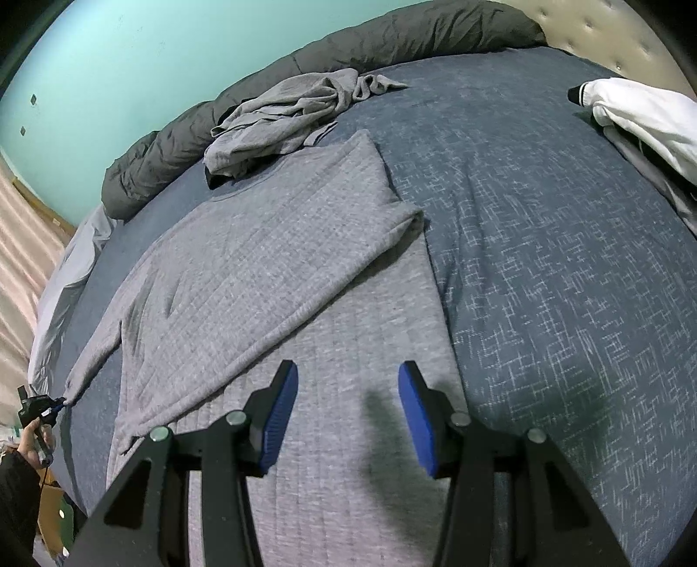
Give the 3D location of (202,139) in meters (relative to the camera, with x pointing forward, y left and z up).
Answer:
(0.639, 0.456, 0.503)

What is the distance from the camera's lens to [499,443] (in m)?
0.06

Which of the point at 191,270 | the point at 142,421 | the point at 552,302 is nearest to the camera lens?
the point at 552,302

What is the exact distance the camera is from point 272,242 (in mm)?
284

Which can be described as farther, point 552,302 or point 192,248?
point 192,248

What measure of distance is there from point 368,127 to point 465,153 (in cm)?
19.6

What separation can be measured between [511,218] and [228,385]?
29.4cm

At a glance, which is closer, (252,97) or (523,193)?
(523,193)

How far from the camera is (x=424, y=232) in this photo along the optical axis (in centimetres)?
22.7

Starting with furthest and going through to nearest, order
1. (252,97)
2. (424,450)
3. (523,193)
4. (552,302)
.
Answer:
(252,97), (523,193), (552,302), (424,450)

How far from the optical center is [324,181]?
30.1 centimetres

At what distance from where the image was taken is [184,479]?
0.06 m

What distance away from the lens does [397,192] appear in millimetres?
266

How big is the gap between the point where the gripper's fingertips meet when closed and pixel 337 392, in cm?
5.7

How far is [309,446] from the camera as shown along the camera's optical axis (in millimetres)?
164

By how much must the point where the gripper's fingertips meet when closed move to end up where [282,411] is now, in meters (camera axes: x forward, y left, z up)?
(-0.040, 0.025, -0.004)

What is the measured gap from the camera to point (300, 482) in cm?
15.0

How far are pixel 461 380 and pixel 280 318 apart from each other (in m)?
0.15

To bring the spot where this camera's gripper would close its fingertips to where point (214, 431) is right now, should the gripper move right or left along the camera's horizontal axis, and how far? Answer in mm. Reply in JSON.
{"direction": "left", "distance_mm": 42}

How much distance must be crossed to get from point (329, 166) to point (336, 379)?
26.1 cm

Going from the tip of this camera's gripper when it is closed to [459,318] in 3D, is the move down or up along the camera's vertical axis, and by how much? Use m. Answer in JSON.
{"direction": "up", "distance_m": 0.024}

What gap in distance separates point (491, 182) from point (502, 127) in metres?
0.14

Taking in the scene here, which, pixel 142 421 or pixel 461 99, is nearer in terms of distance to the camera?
pixel 142 421

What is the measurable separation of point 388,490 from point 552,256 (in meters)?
0.20

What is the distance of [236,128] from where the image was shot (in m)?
0.44

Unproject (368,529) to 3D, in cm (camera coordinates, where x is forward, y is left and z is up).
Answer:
(11.6, -1.2, -13.8)

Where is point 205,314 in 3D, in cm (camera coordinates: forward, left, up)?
(27.2, 16.1, -1.6)
